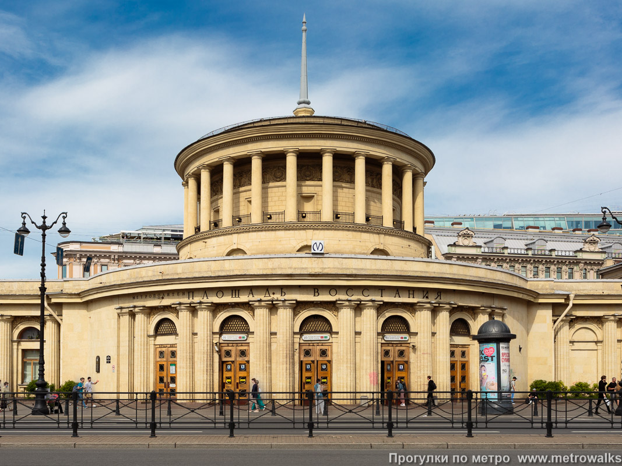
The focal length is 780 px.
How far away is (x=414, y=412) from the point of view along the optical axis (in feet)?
95.9

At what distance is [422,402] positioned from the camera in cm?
3749

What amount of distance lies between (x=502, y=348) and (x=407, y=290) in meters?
6.93

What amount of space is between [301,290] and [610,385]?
14.6 meters

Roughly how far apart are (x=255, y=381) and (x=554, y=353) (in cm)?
2057

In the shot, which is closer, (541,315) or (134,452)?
(134,452)

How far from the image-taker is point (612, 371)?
4729 centimetres

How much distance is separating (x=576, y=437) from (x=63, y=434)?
49.3 ft

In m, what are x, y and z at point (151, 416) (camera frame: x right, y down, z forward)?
(-4.69, 5.41, 22.97)

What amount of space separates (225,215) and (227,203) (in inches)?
30.9

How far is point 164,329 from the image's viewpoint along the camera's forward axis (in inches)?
1569

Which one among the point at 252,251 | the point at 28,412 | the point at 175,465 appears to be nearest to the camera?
the point at 175,465

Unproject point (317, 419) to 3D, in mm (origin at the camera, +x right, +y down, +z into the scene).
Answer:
(200, 5837, 24392)

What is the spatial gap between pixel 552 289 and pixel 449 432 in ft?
86.4

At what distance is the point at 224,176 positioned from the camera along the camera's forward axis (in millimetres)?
47510

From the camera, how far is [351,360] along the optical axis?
36258 millimetres

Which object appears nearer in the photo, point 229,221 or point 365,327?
point 365,327

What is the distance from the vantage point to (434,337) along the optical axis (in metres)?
38.4

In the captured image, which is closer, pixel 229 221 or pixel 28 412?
pixel 28 412

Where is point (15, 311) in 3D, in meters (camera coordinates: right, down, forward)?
(-18.43, 4.93, 48.61)

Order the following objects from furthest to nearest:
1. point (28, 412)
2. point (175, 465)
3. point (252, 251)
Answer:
1. point (252, 251)
2. point (28, 412)
3. point (175, 465)

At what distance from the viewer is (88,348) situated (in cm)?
4482

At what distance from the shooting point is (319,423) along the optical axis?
25.1 metres
